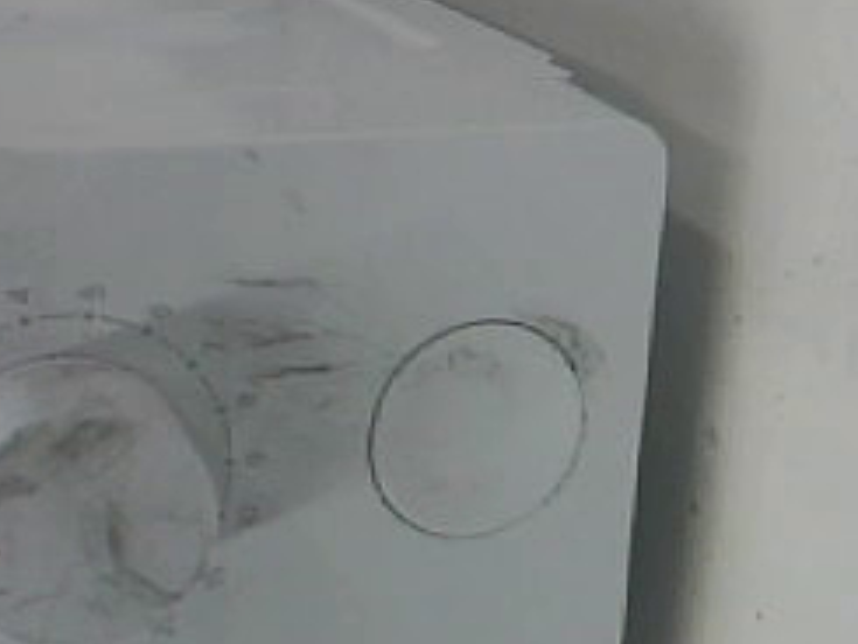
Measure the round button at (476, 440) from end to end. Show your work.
Real size ≈ 3.4 cm
Endpoints: (476, 323), (476, 537)
Apparent size = 537 − 323 = 214 px
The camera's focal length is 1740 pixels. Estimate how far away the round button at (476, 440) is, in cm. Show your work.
Depth = focal length × real size / apparent size = 1740 × 3.4 / 214 = 27.6 cm
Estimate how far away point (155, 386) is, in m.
0.24
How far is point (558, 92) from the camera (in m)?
0.27
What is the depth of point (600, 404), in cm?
27.1
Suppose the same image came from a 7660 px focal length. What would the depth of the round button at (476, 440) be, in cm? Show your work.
Depth = focal length × real size / apparent size = 7660 × 3.4 / 214 = 121.7 cm
